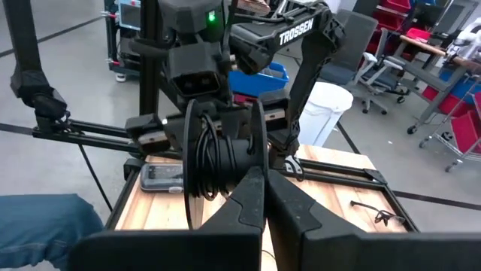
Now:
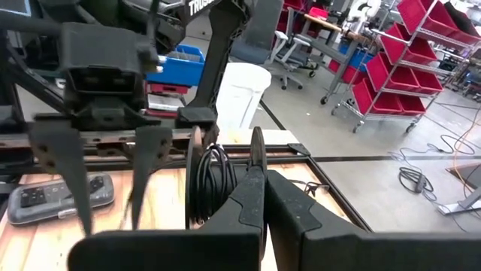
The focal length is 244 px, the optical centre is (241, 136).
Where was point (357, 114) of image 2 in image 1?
[454, 150]
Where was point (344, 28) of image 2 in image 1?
[449, 53]
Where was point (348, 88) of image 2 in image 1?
[445, 120]
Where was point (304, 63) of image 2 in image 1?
[392, 87]
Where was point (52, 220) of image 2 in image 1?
[165, 192]
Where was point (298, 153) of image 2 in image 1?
[374, 179]
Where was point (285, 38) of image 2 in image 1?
[374, 60]
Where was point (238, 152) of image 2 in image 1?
[313, 168]
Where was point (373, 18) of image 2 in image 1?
out of view
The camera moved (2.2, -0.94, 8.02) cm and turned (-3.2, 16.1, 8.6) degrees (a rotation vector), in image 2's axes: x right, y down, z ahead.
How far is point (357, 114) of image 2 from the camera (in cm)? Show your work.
Match in image 1: (454, 150)
Lens distortion: small
Corrected for the turn = (454, 150) rotated by (3.2, -16.1, -8.6) degrees = (354, 113)
Shift in x = 354 - 357 = -3 px, too small to triangulate
Depth ≈ 307.3 cm
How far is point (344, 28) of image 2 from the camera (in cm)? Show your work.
Match in image 1: (449, 53)
Lens distortion: small
Corrected for the turn = (449, 53) rotated by (3.2, -16.1, -8.6) degrees = (342, 31)
Shift in y = 31 - 28 = 3 px, too small to triangulate
Depth ≈ 309.7 cm
